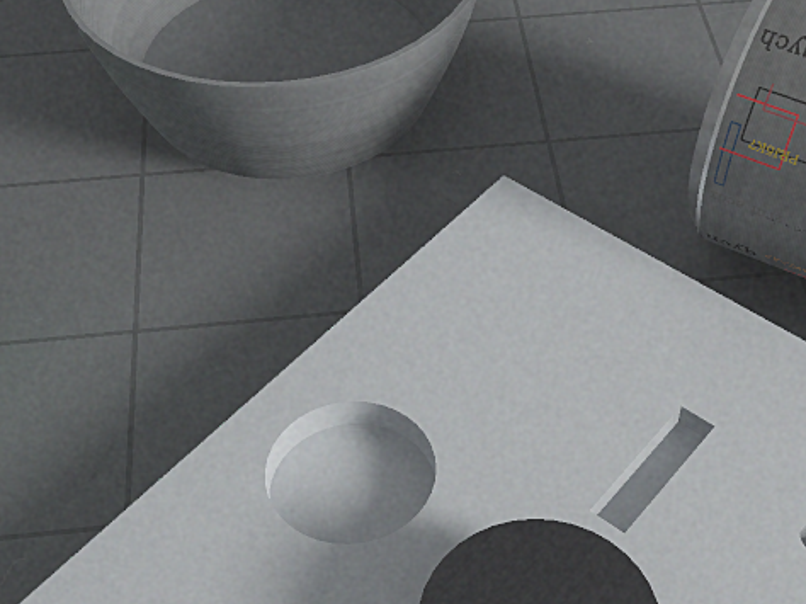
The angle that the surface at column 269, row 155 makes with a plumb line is 22°.
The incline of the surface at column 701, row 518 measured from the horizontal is 0°.
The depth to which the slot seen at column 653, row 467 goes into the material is 0.6 centimeters.
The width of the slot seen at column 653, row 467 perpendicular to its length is 0.9 centimeters.
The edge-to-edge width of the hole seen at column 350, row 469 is 3.6 centimeters.
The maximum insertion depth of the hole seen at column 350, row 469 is 0.8 centimeters.
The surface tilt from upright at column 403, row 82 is 17°.
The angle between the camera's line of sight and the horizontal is 49°.
